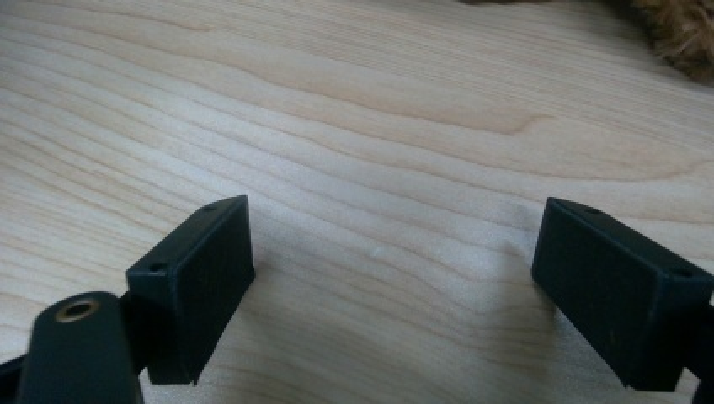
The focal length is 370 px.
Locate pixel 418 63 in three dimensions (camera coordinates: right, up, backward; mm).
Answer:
(24, 53, -140)

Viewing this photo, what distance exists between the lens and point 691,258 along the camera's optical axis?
0.340 ft

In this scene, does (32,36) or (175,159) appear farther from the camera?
(32,36)

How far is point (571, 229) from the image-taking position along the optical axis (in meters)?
0.077

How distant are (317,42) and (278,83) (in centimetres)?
2.6

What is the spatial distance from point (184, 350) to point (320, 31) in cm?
13.0

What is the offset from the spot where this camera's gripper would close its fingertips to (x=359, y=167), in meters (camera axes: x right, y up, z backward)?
(-0.008, 0.018, -0.006)

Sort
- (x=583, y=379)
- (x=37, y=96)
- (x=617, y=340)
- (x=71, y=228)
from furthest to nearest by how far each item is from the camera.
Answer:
(x=37, y=96), (x=71, y=228), (x=583, y=379), (x=617, y=340)

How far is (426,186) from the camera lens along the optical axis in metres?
0.115

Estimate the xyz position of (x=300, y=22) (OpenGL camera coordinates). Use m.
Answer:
(-0.023, 0.075, -0.152)

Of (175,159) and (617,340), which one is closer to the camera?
(617,340)

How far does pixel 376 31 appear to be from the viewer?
0.489 ft

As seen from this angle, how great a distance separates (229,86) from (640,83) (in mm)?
152

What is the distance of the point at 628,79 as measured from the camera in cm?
13.5

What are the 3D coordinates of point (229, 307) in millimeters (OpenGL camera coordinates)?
(-28, -23, -80)

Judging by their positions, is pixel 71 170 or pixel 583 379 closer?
pixel 583 379

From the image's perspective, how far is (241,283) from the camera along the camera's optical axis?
0.090m

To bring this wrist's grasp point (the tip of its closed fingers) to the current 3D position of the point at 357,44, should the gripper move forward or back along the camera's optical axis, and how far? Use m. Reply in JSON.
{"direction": "forward", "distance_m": 0.033}

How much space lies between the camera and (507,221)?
110 millimetres

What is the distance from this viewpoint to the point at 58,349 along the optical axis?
51mm

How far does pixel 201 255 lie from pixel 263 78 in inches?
3.53

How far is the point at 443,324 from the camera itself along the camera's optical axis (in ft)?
0.315

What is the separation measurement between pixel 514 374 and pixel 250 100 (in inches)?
4.69

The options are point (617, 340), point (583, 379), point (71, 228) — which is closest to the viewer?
point (617, 340)

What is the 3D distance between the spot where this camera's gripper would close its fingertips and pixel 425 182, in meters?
0.018

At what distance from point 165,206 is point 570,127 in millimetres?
136

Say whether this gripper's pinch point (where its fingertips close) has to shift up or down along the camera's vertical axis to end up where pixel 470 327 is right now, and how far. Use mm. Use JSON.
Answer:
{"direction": "down", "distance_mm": 26}
